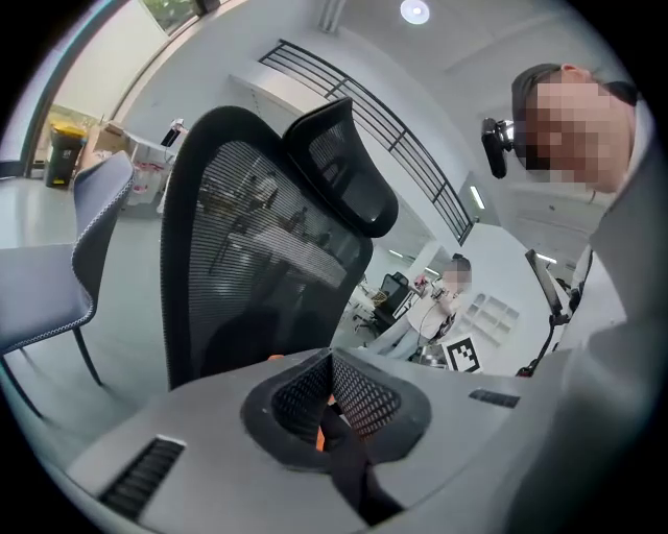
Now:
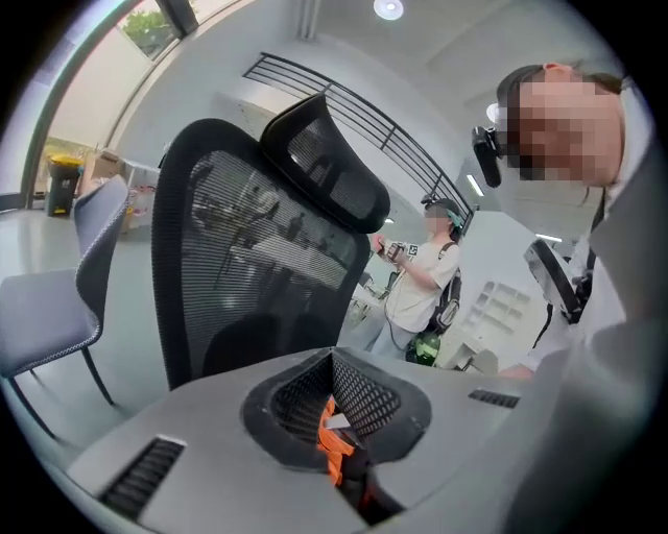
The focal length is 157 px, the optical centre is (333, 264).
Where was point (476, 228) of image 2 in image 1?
[474, 240]
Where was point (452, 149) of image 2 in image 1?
[459, 158]
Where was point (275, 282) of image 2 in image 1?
[270, 273]
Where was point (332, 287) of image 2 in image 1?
[331, 285]
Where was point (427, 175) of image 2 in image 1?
[431, 182]
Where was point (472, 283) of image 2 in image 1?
[465, 292]
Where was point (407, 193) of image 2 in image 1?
[410, 197]
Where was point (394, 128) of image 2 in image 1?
[404, 132]
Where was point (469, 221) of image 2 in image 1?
[467, 232]
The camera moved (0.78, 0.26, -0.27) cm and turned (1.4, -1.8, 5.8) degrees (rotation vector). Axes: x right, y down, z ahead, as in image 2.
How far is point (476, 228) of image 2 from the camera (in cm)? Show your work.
Same point in image 1: (474, 240)
Lens distortion: too large to triangulate
Estimated depth ≈ 320.4 cm
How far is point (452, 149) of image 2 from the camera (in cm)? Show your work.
Same point in image 1: (459, 158)
Lens distortion: too large to triangulate
Estimated depth ≈ 286.5 cm
